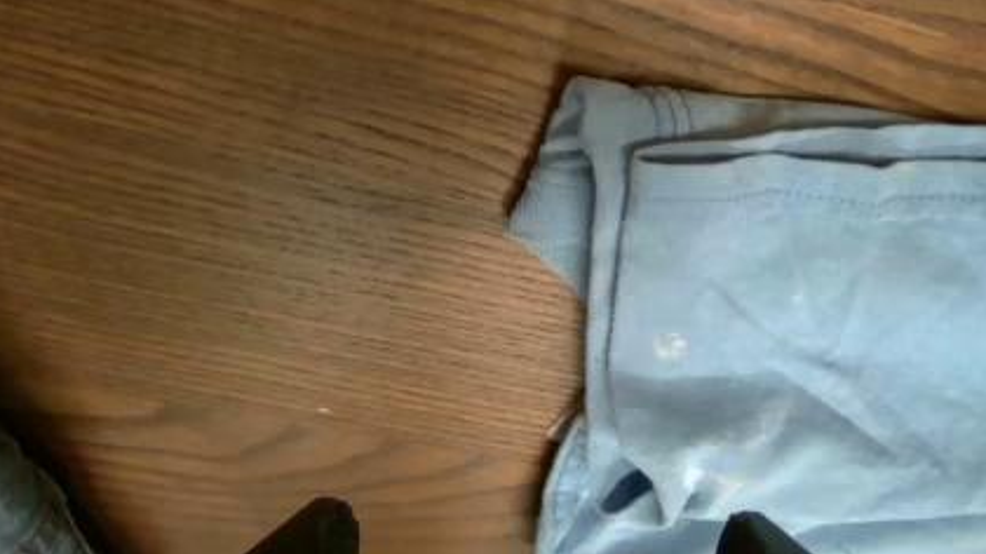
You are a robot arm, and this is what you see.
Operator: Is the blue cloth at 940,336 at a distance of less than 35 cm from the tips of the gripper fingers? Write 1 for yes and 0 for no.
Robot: 1
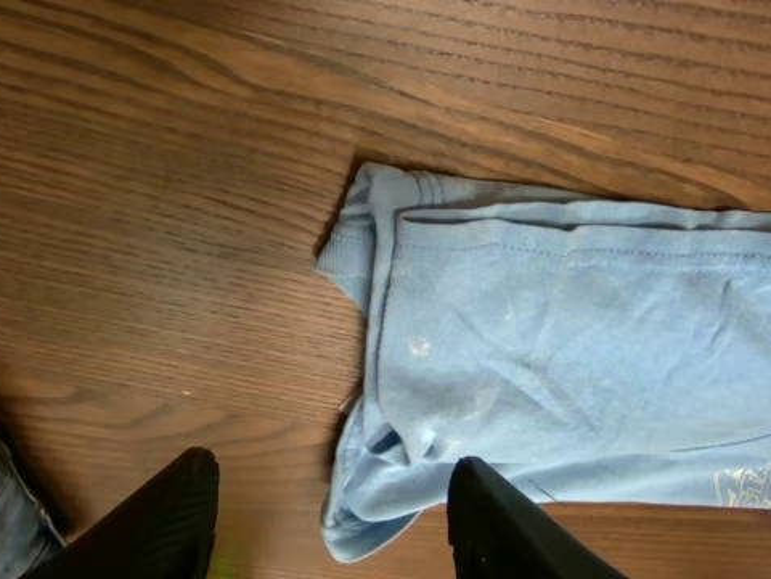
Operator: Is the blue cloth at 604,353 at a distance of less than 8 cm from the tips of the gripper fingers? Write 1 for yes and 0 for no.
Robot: 0
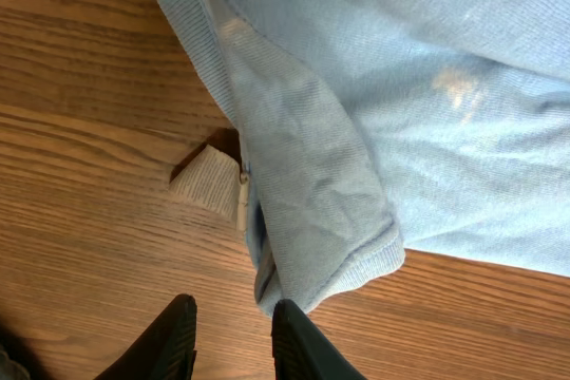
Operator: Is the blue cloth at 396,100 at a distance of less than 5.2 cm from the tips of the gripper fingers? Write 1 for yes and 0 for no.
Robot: 0
